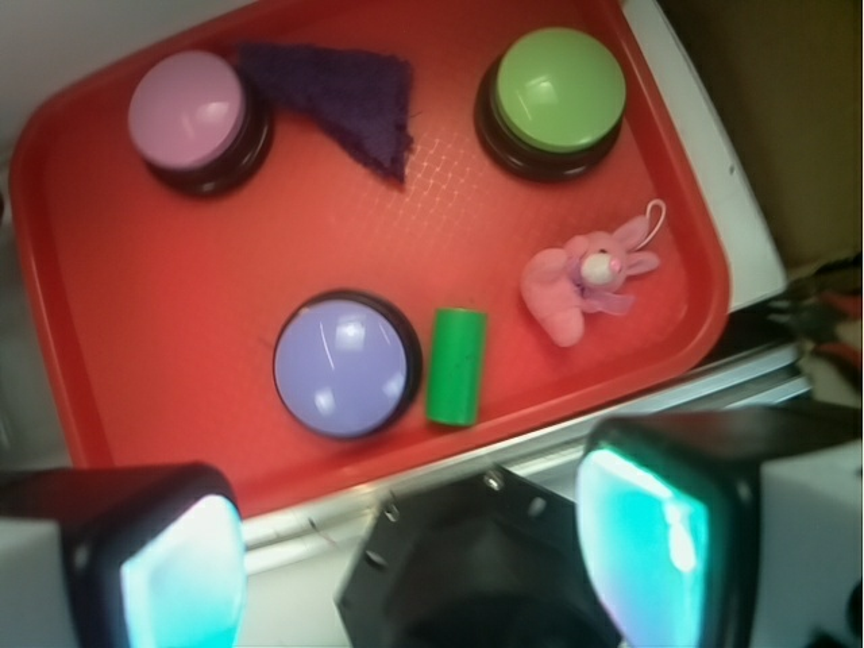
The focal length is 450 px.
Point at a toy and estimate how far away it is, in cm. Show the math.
Position in the image: (571, 280)
Endpoints: (586, 235), (625, 313)
Size in pixels = sqrt((625 - 586)^2 + (313 - 235)^2) = 87 px
Physical size ≈ 4.7 cm
Distance from the camera = focal length * physical size / size in pixels = 450 * 4.7 / 87 = 24.3 cm
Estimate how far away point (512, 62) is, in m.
0.240
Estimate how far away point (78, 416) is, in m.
0.269
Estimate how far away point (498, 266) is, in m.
0.267
